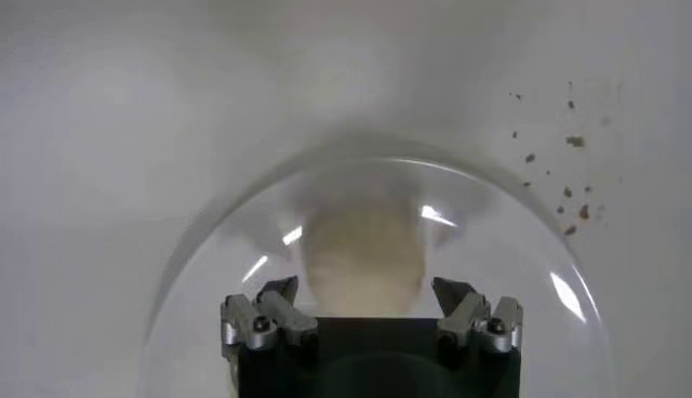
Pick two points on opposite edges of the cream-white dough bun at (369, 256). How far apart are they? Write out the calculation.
Physical span ≈ 8.3 cm
Opposite edges: (302, 256), (425, 256)
Span in pixels = 425 - 302 = 123 px
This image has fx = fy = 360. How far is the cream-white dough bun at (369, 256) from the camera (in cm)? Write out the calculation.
Depth = focal length · physical span / span in pixels = 360 · 8.3 / 123 = 24.3 cm
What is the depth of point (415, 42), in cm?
25.2
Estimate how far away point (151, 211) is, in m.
0.23
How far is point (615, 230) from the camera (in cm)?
25.4
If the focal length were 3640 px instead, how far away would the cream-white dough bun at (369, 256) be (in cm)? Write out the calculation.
Depth = focal length · physical span / span in pixels = 3640 · 8.3 / 123 = 245.6 cm
